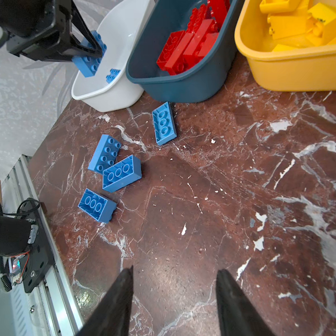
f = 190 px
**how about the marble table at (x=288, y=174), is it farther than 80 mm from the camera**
yes

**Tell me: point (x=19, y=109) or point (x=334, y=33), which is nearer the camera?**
point (x=334, y=33)

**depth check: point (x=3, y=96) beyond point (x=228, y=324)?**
yes

